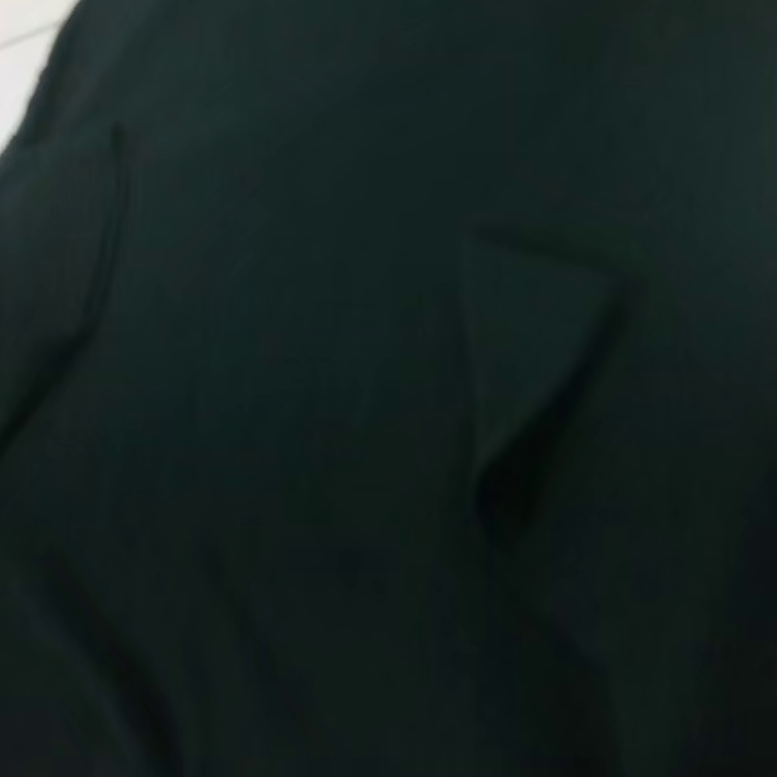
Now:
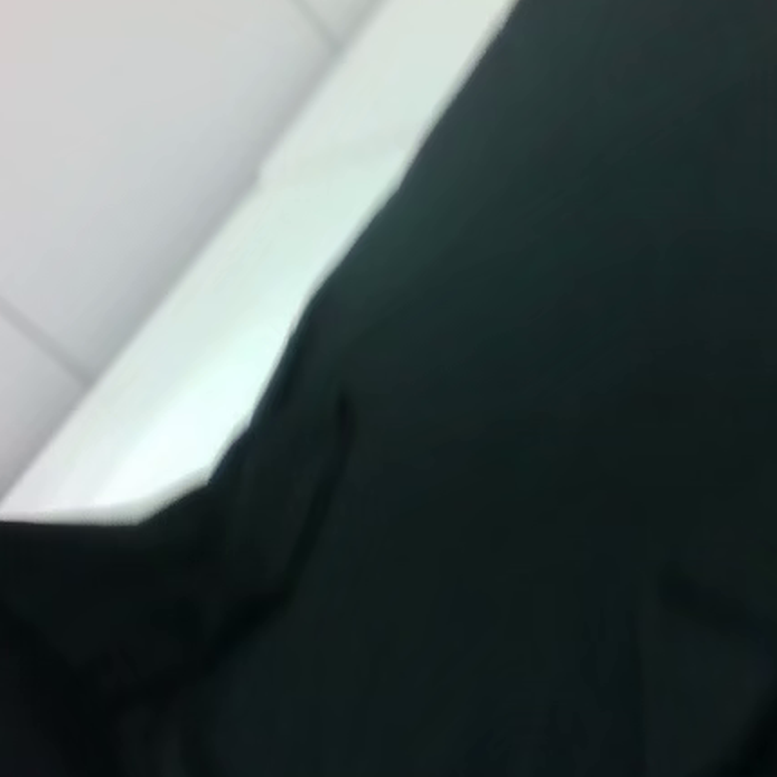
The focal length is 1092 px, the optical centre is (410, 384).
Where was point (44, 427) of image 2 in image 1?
out of view
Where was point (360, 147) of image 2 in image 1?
[19, 39]
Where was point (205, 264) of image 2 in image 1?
out of view
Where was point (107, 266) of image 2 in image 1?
out of view
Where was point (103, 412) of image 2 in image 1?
out of view
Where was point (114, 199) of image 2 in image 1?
out of view
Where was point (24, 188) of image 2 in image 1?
out of view
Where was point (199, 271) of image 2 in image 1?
out of view
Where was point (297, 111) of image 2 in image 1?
out of view
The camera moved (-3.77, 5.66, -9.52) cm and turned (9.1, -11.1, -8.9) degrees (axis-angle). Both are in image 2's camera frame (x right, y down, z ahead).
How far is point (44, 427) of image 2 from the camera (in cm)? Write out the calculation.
In image 1: out of view, so can't triangulate
Estimated depth ≈ 97.3 cm
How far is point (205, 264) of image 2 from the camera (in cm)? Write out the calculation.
In image 1: out of view, so can't triangulate
Estimated depth ≈ 93.1 cm
